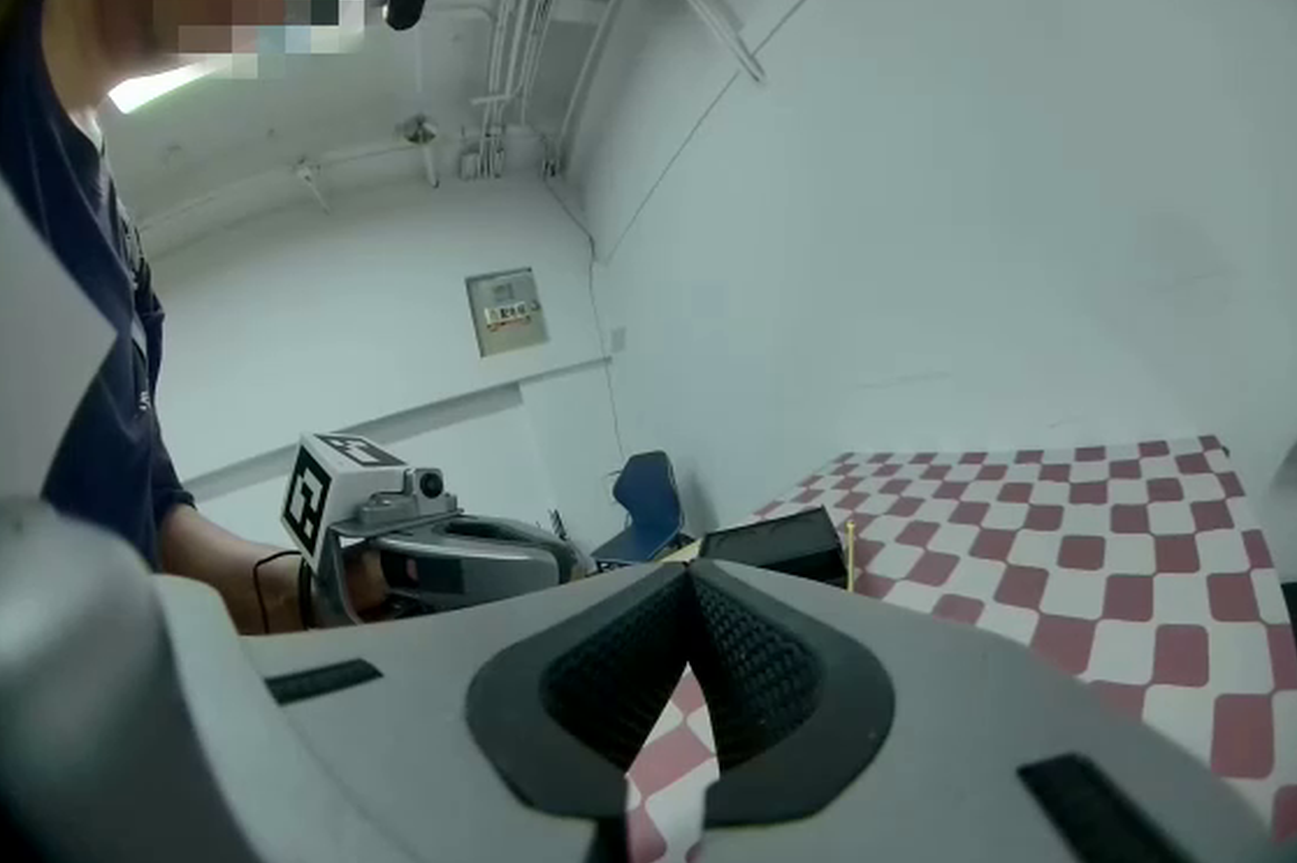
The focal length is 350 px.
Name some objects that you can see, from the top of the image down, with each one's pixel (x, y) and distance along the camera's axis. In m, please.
- metal electrical panel: [506, 309]; 2.182 m
- blue chair: [646, 486]; 1.875 m
- black box: [806, 544]; 0.544 m

